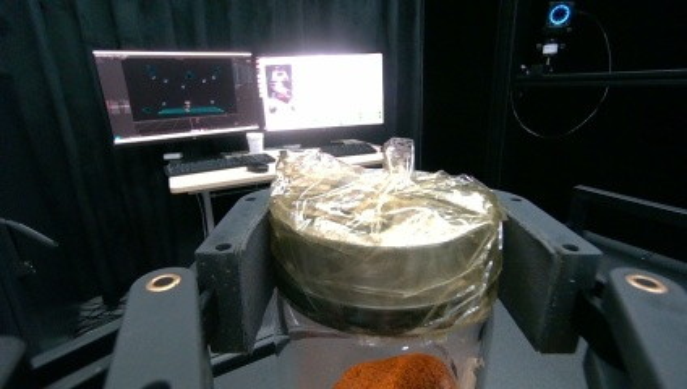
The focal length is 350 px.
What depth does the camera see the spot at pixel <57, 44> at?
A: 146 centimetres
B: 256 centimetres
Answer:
A
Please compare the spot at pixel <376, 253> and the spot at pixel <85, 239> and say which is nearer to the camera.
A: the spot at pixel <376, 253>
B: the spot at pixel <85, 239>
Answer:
A
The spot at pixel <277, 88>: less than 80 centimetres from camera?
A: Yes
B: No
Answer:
B
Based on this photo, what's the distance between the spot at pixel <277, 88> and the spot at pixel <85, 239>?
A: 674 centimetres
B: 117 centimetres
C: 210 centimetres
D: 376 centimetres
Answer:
B
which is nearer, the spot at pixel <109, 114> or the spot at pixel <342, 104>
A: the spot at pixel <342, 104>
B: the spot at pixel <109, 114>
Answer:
B
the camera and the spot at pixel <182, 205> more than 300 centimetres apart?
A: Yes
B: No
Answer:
B
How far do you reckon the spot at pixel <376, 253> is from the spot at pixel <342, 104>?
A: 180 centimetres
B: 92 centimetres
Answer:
A
